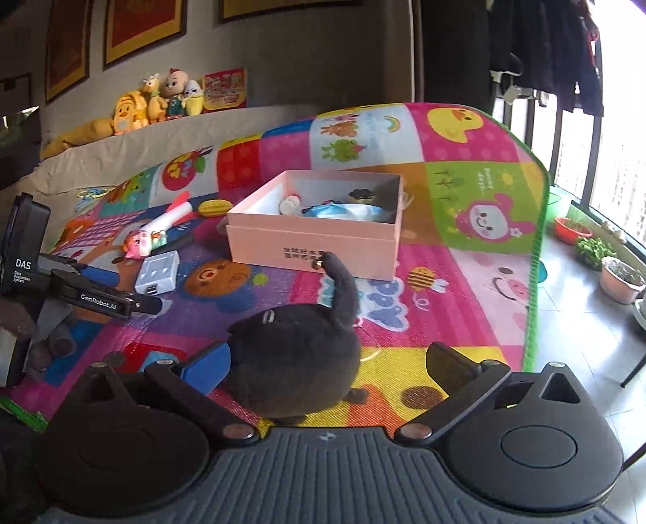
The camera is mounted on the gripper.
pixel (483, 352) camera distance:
231 millimeters
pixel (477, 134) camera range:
476 millimeters
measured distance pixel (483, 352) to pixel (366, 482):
233 millimeters
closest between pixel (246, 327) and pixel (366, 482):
Pixel (366, 482)
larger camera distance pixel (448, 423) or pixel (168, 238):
Pixel (168, 238)
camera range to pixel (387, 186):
455 millimeters
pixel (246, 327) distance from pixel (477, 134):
536 millimeters
